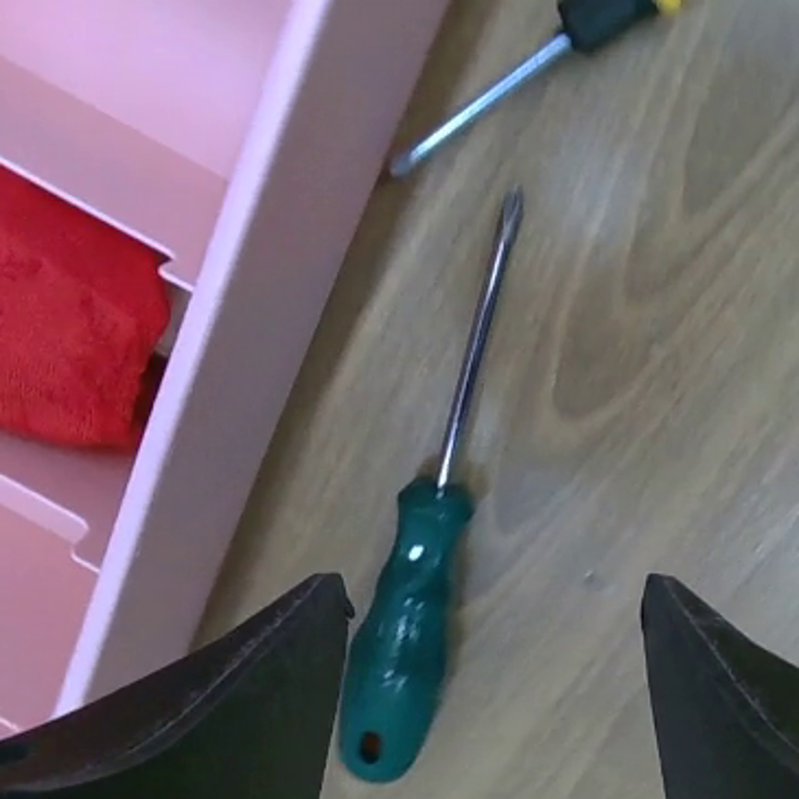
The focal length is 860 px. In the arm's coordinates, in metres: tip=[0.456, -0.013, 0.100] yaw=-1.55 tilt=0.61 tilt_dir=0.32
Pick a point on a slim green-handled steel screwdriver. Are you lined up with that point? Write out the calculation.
Slim green-handled steel screwdriver: at (408, 651)
Spot straight below the gripper: (563, 472)
Offset right in the picture: about -0.037 m
Offset up in the picture: about -0.043 m
Picture right, in the arm's axes = (cos(yaw), sin(yaw)) = (cos(-1.55), sin(-1.55)) = (0.021, -1.000)
Picture up, in the arm's axes = (-sin(yaw), cos(yaw)) = (1.000, 0.021)
Move = offset right * picture right + offset up * picture up = -0.037 * (0.021, -1.000) + (-0.043) * (1.000, 0.021) = (-0.044, 0.036) m
Goal = tip + move = (0.456, -0.013) + (-0.044, 0.036) = (0.412, 0.023) m
Length of the move = sqrt((-0.044)^2 + 0.036^2) = 0.057 m
Lined up (within 0.02 m)? 0.057 >= 0.02, so no
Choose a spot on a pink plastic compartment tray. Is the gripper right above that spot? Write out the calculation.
Pink plastic compartment tray: at (239, 257)
Spot straight below the gripper: (563, 472)
Offset right in the picture: about -0.037 m
Offset up in the picture: about 0.057 m
Picture right, in the arm's axes = (cos(yaw), sin(yaw)) = (cos(-1.55), sin(-1.55)) = (0.021, -1.000)
Picture up, in the arm's axes = (-sin(yaw), cos(yaw)) = (1.000, 0.021)
Move = offset right * picture right + offset up * picture up = -0.037 * (0.021, -1.000) + 0.057 * (1.000, 0.021) = (0.056, 0.038) m
Goal = tip + move = (0.456, -0.013) + (0.056, 0.038) = (0.512, 0.025) m
Length of the move = sqrt(0.056^2 + 0.038^2) = 0.068 m
Lined up (within 0.02 m)? 0.068 >= 0.02, so no
